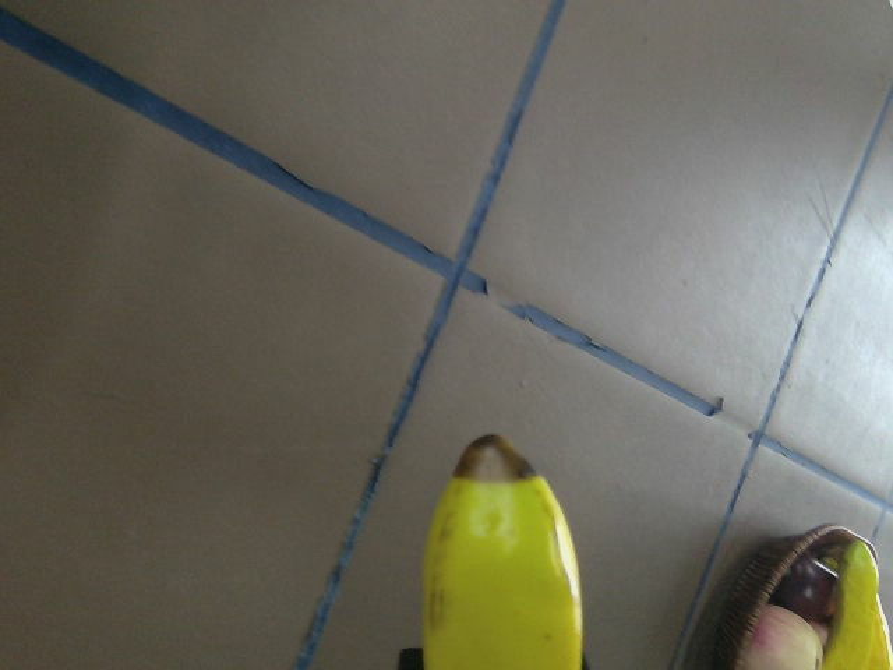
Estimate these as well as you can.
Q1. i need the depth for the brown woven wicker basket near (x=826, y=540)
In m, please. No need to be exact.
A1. 0.63 meters

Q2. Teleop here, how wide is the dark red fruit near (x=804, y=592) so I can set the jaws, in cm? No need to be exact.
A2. 5 centimeters

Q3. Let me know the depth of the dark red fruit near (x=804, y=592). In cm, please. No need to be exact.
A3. 61 centimeters

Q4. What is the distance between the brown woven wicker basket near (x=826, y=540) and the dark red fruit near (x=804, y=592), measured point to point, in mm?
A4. 58 millimeters

